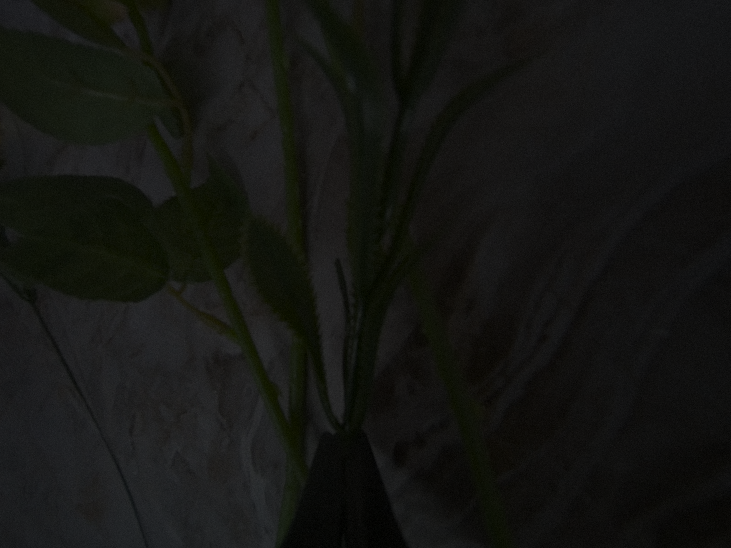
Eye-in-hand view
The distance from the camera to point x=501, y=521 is 0.088 m.
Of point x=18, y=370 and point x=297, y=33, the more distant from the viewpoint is point x=18, y=370.
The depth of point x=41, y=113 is 0.086 m.
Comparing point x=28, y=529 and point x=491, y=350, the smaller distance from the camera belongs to point x=491, y=350.
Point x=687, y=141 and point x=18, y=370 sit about 0.425 m from each other.
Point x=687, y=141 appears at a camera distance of 0.067 m.
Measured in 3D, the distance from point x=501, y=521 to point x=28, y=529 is 0.428 m.
